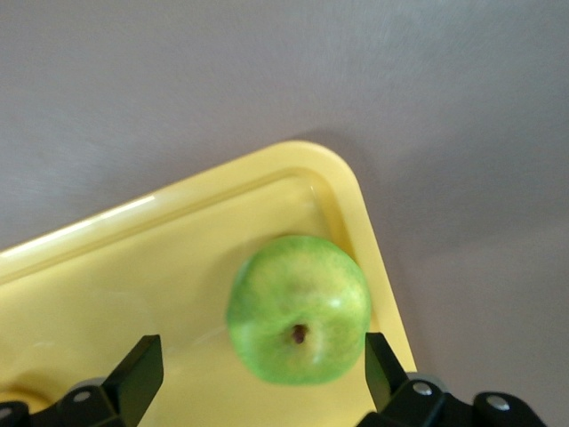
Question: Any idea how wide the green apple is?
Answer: 7.6 centimeters

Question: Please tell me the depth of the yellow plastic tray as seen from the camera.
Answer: 21.8 centimeters

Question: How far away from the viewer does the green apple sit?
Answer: 16.7 centimeters

